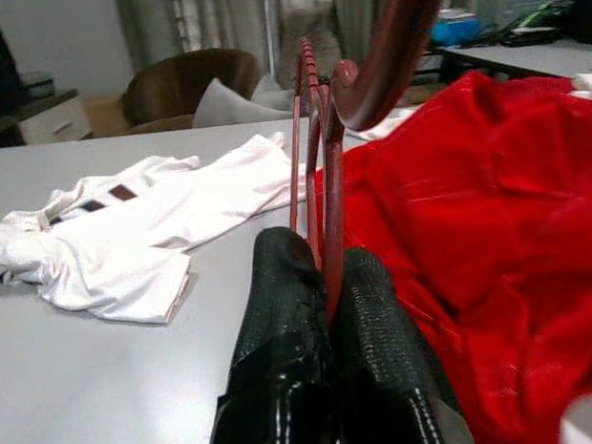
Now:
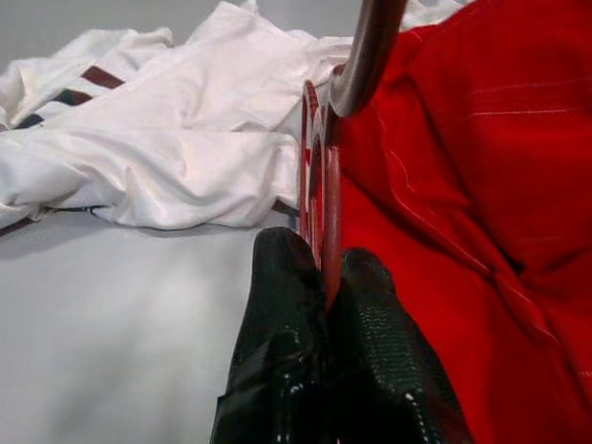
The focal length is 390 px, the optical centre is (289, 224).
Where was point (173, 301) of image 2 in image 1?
[184, 358]
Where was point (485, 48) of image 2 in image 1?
[413, 153]
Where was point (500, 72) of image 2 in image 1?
[425, 169]
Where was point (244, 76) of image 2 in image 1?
[245, 187]
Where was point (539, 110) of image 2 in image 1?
[455, 194]
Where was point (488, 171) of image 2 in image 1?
[424, 241]
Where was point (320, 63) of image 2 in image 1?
[305, 172]
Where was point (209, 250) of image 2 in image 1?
[213, 320]
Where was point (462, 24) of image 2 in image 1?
[399, 138]
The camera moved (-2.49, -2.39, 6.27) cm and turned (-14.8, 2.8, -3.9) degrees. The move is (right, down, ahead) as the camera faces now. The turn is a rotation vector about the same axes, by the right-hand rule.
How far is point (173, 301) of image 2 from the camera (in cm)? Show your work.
Same point in image 1: (184, 358)
Lens distortion: small
Without the rotation = (184, 358) rotated by (14.8, -2.8, 3.9) degrees = (164, 246)
Parallax in y = 246 - 301 = -55 px
Pixels from centre = 246 - 224 = 22 px
Depth = (focal length * move down - pixels from centre * move ahead) / parallax = (390 * (-2.39) - 22 * 6.27) / (-55) = (-932.1 - 137.94) / (-55) = -1070.04 / (-55) = 19.5 cm
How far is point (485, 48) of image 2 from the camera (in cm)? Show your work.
Same point in image 1: (413, 153)
Lens distortion: small
Without the rotation = (413, 153) rotated by (14.8, -2.8, 3.9) degrees = (410, 52)
Parallax in x = 410 - 485 = -75 px
Pixels from centre = 410 - 289 = 121 px
Depth = (focal length * move right - pixels from centre * move ahead) / parallax = (390 * (-2.49) - 121 * 6.27) / (-75) = (-971.1 - 758.67) / (-75) = -1729.77 / (-75) = 23.1 cm
